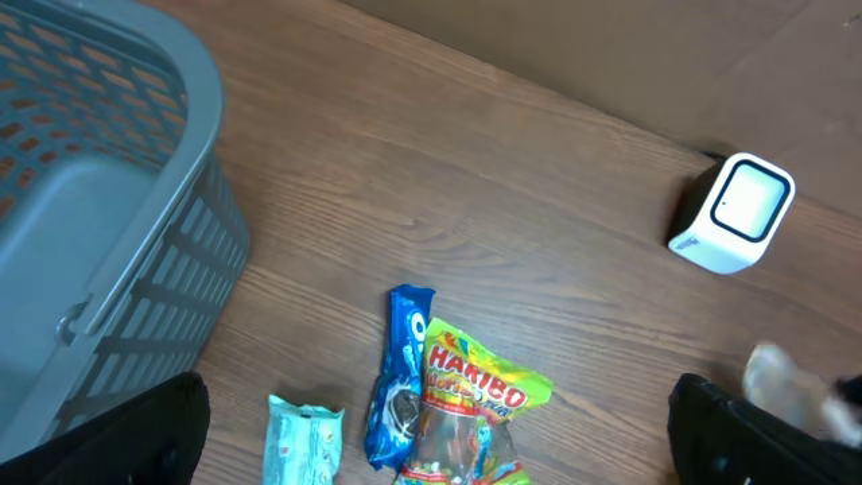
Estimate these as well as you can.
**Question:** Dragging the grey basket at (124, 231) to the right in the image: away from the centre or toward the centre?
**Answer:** toward the centre

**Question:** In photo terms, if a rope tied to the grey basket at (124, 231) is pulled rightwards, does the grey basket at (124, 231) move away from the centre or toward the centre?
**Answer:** toward the centre

